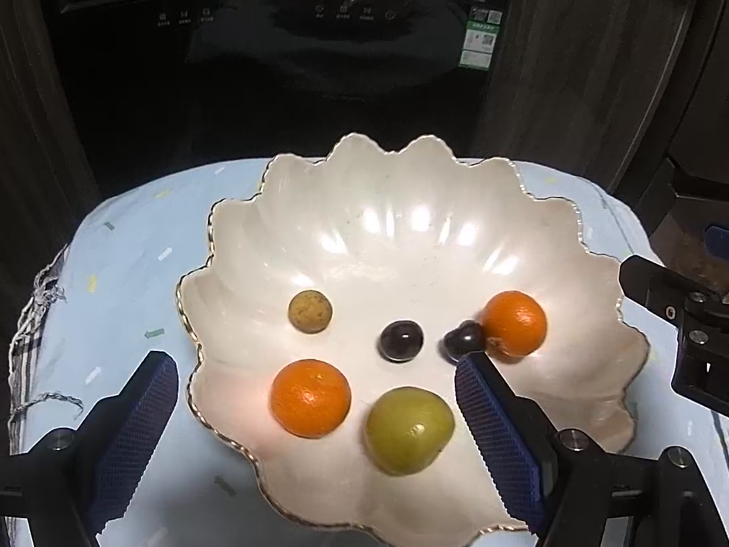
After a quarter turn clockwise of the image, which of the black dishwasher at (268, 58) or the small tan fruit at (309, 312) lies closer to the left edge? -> the small tan fruit
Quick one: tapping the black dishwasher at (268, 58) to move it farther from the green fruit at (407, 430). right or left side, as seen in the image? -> right
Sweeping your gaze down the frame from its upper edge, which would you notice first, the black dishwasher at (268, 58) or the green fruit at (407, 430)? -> the black dishwasher
